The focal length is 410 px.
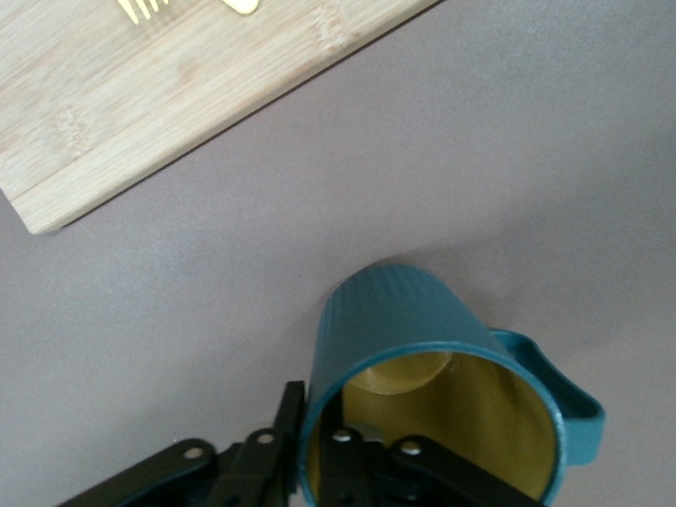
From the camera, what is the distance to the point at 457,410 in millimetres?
187

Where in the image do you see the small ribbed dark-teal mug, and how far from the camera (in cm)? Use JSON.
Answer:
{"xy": [434, 392], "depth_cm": 20.5}

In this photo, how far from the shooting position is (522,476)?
13.9 cm

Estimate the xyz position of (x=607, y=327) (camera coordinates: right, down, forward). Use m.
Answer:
(0.137, 0.037, 0.208)

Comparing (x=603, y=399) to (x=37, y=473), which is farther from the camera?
(x=37, y=473)

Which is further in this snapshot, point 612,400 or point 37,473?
point 37,473

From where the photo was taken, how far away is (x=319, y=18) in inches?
6.86

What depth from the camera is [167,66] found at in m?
0.185

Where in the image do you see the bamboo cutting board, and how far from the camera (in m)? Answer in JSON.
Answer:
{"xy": [180, 90], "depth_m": 0.187}

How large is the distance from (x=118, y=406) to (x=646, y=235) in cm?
30.6

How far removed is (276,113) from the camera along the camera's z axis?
0.645ft

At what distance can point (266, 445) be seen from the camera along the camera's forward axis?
114mm

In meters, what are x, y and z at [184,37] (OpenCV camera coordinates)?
(-0.070, -0.097, 0.181)

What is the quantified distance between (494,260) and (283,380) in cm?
13.2

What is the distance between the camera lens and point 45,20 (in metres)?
0.185

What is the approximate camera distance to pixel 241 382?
0.770 ft

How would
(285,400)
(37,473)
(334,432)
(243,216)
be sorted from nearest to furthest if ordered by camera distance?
(334,432) → (285,400) → (243,216) → (37,473)

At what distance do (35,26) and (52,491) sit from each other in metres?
0.282

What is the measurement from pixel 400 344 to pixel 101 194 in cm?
17.3
